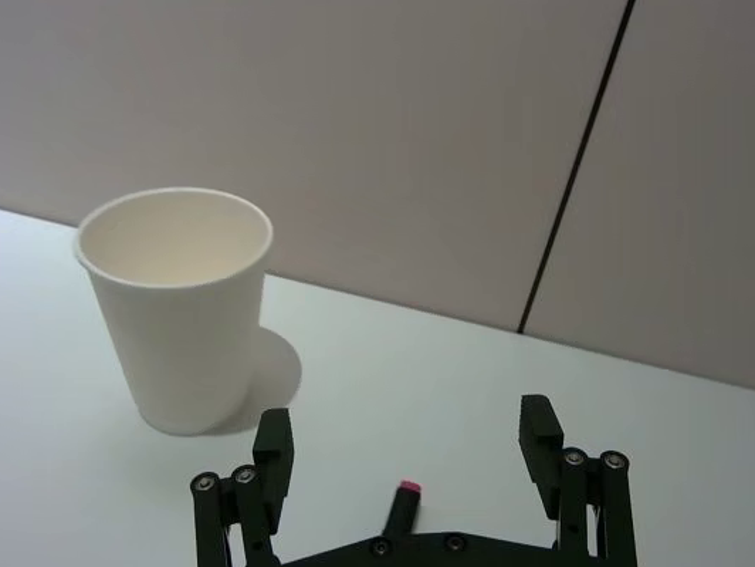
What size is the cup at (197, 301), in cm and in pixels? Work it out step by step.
Actual span ≈ 12.6 cm
Edge pixels: (153, 189), (239, 404)
Span in the image = √((239 − 153)² + (404 − 189)²) = 232 px
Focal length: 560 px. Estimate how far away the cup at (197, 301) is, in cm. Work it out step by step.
Distance = focal length × actual span ÷ span in the image = 560 × 12.6 ÷ 232 = 30.4 cm
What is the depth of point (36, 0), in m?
0.36
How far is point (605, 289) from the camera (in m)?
0.37
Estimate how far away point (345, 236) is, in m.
0.40
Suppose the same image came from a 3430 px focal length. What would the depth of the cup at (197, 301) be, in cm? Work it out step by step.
Distance = focal length × actual span ÷ span in the image = 3430 × 12.6 ÷ 232 = 186.3 cm
